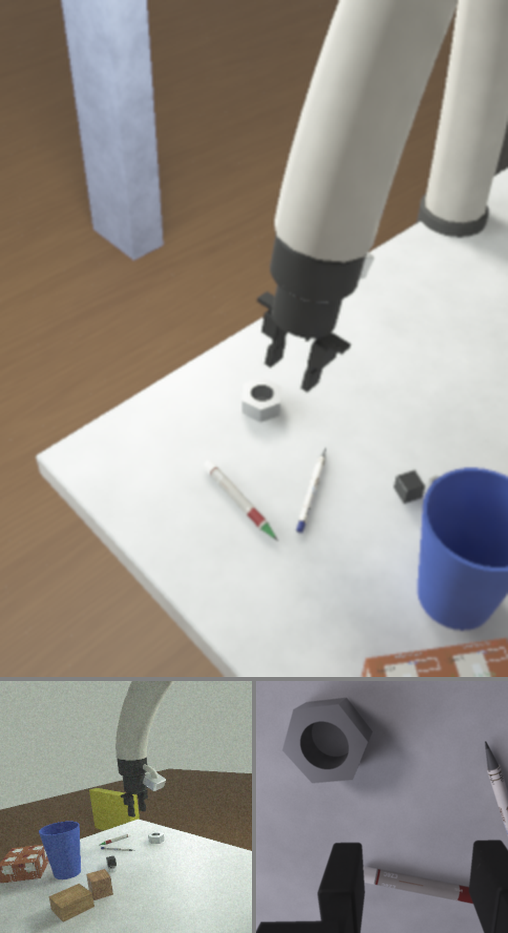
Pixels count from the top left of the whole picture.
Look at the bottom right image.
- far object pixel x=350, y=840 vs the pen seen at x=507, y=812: Pixel x=350, y=840.
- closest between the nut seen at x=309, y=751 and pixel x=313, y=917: The nut seen at x=309, y=751.
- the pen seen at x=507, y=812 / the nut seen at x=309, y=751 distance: 0.12 m.
